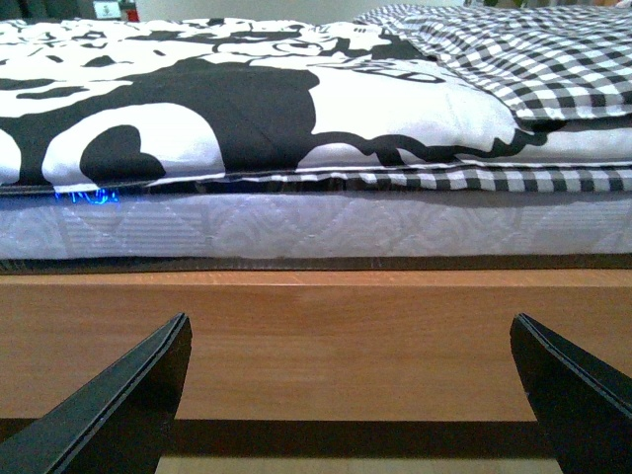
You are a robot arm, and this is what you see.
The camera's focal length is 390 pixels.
<question>Say the depth of the checkered blanket at (533,59). Round it.</question>
<answer>33 centimetres</answer>
<question>how much left or right till im lined up with the checkered blanket at (533,59)
Round it.</question>
<answer>Right 17 centimetres</answer>
<question>Please report the up or down distance, in the wrist camera image, between the gripper's pointing line and the bed rail at (346,337). Round it.</question>
<answer>Down 14 centimetres</answer>
<question>Looking down the gripper's axis, how far ahead of the tips is the bed rail at (346,337)? Round it.</question>
<answer>15 centimetres</answer>
